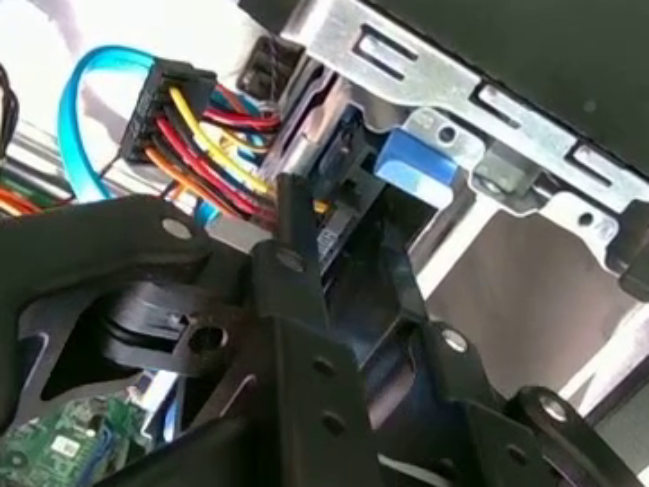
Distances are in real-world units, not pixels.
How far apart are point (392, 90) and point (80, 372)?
0.073 m

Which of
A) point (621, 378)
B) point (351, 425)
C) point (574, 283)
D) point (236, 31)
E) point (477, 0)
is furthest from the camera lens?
point (236, 31)

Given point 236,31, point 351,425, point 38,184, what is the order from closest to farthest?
point 351,425 → point 236,31 → point 38,184

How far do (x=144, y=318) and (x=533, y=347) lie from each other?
0.459 ft

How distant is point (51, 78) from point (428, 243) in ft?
0.672

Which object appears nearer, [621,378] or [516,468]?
[516,468]

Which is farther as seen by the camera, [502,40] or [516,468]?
[502,40]

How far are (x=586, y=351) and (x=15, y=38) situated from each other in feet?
0.819

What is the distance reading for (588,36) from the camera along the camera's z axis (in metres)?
0.122

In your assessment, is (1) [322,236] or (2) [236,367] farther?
(1) [322,236]

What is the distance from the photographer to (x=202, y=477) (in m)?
0.075

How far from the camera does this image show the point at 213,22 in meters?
0.287

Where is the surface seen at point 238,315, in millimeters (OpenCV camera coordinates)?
(-14, 11, 111)

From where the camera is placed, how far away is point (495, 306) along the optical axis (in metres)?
0.260

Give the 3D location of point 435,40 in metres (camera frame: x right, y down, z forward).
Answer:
(0.018, -0.034, 0.122)

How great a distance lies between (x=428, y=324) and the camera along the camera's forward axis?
128mm

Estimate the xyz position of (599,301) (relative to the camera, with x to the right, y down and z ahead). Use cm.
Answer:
(6.7, 1.4, 17.9)

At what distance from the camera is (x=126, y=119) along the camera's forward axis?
0.997ft

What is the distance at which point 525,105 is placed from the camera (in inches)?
5.16

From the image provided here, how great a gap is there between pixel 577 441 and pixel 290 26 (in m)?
0.084

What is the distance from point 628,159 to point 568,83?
19mm

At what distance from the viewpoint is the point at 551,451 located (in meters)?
0.110

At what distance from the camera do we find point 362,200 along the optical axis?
0.523ft
